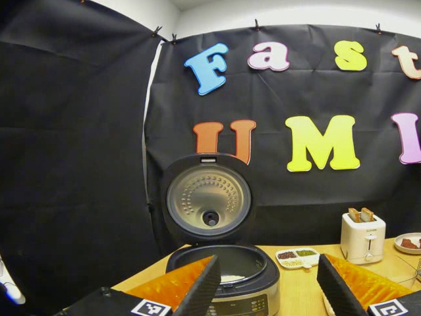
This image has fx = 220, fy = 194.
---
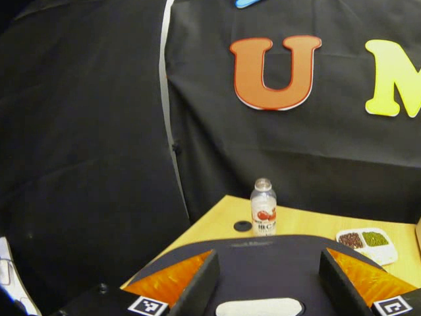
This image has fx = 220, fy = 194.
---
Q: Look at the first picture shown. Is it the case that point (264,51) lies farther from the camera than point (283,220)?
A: Yes.
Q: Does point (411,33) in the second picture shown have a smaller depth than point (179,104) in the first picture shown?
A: Yes.
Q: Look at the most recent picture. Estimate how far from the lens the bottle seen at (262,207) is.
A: Approximately 45.0 cm.
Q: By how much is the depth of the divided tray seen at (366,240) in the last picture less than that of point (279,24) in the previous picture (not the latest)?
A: 76.4 cm.
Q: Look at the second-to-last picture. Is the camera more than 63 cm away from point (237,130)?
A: Yes.
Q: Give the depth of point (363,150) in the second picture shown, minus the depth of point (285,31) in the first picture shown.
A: -55.0 cm.
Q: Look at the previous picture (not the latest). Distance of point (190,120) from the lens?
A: Approximately 116.3 cm.
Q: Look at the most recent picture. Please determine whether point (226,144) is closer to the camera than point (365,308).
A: No.
